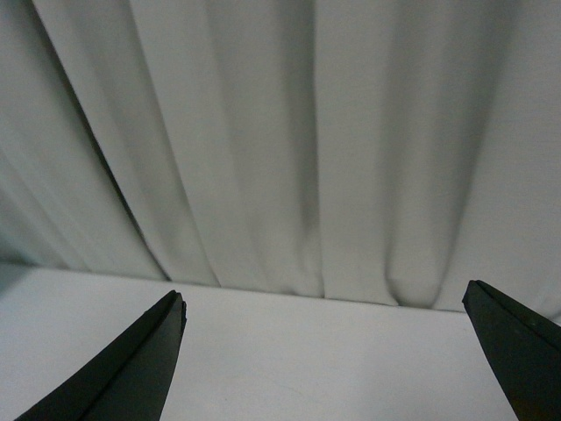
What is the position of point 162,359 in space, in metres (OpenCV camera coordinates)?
(-0.029, 0.035, 0.084)

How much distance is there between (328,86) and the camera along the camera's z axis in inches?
10.30

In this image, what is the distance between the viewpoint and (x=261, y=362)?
1.338 feet

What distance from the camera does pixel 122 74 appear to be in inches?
12.08

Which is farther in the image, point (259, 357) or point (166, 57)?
point (259, 357)

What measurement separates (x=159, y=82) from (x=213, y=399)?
0.327m

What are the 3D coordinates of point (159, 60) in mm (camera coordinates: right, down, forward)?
(-100, -129, 288)

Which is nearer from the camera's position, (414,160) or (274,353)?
(414,160)

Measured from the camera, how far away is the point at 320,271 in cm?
41.9

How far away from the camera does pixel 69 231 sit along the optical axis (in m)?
0.480

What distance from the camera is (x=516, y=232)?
0.985 feet

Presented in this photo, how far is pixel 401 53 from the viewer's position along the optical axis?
0.818 feet

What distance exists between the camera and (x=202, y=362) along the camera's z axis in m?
0.417

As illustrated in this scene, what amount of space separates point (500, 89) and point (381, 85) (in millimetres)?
80

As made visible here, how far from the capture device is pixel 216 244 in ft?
1.388

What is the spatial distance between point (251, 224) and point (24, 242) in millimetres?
404

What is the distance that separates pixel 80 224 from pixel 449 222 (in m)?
0.444

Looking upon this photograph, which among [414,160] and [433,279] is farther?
[433,279]

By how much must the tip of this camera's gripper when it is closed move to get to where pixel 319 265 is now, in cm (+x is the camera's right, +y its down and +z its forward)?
(3.7, 3.7, 30.8)

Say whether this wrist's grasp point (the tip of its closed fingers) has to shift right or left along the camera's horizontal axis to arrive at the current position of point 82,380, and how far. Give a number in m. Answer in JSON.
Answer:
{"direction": "left", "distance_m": 0.045}

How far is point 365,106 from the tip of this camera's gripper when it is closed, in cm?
20.8

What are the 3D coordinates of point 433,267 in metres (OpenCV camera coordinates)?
(0.160, 0.055, 0.365)

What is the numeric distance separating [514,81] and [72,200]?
464 mm

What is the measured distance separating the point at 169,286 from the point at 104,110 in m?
0.285

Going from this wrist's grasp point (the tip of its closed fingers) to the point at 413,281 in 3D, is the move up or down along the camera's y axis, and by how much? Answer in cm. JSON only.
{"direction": "down", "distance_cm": 5.2}
